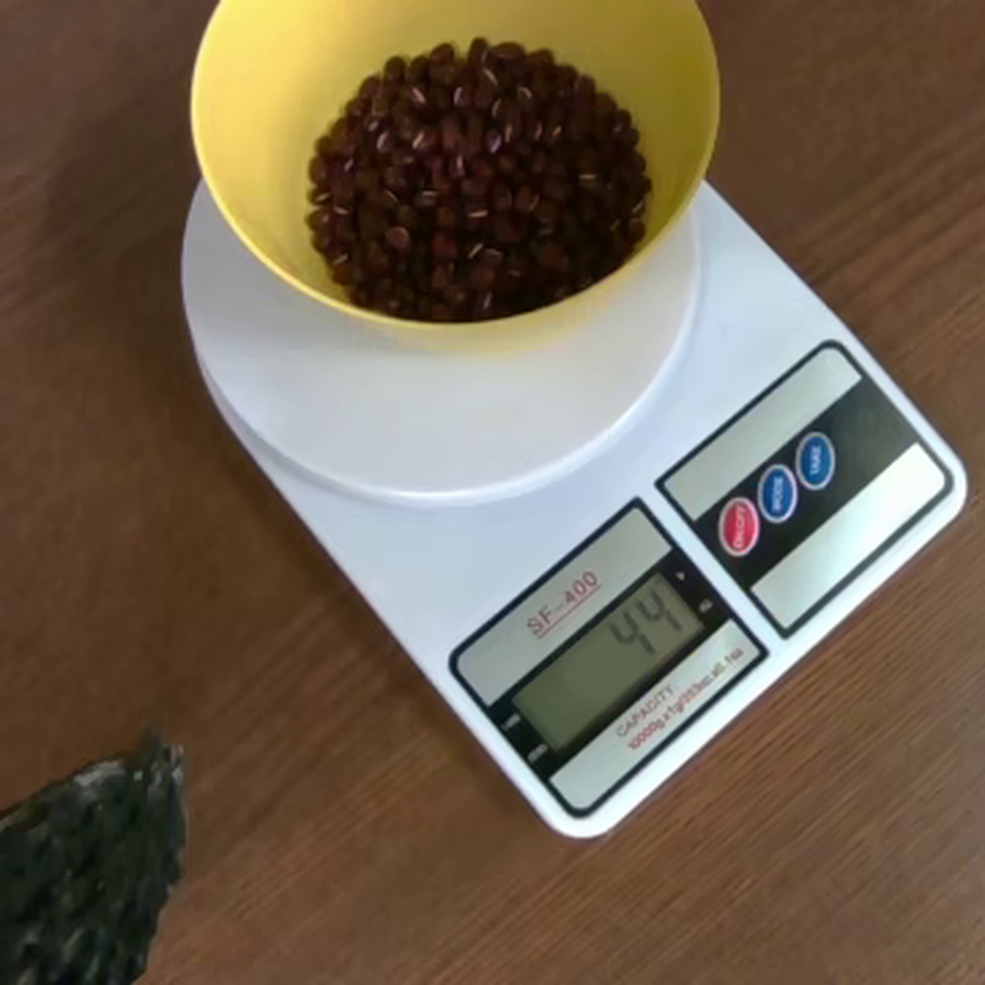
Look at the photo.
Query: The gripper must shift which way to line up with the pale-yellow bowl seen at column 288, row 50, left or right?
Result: left
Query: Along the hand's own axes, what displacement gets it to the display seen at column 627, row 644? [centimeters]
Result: right 0.6 centimeters / down 6.9 centimeters / forward 12.6 centimeters
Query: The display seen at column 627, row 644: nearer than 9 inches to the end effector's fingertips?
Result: yes
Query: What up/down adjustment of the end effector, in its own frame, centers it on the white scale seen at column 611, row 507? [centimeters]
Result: down 3.8 centimeters
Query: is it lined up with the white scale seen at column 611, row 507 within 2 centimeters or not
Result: no
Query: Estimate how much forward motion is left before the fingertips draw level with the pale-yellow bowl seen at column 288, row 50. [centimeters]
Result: approx. 17.5 centimeters
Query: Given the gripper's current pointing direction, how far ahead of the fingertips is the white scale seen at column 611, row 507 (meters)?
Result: approx. 0.146 meters
